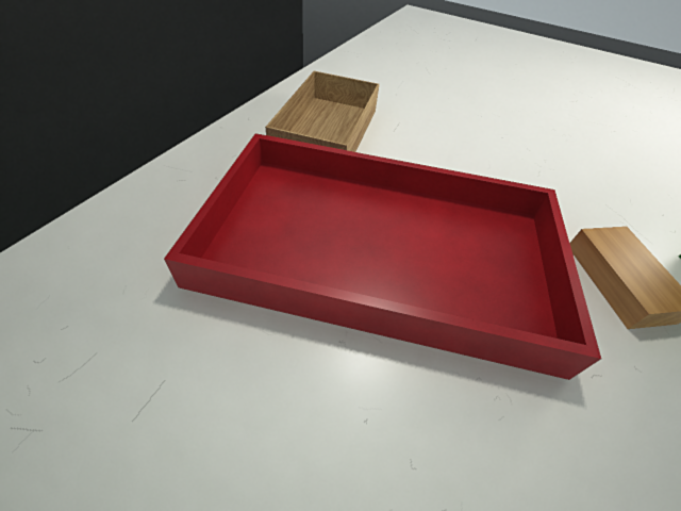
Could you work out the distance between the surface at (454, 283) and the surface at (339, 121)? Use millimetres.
246mm.
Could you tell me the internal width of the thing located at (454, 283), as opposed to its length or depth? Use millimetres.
144mm.
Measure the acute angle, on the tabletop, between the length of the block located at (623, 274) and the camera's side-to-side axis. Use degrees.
82 degrees.
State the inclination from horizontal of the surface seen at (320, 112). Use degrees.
0 degrees.
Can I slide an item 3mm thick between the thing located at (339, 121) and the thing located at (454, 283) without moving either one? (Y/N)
Y.
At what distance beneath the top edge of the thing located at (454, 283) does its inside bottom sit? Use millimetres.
26mm.
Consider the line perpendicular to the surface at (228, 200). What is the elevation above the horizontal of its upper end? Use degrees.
0 degrees.
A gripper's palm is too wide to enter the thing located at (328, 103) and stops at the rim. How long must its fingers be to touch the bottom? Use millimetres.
32mm.
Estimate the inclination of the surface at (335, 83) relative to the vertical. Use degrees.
0 degrees.
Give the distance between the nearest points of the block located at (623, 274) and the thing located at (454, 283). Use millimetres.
22mm.
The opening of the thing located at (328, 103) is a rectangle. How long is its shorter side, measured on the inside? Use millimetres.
77mm.
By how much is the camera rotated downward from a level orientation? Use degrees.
50 degrees.
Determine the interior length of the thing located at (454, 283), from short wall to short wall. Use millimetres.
258mm.
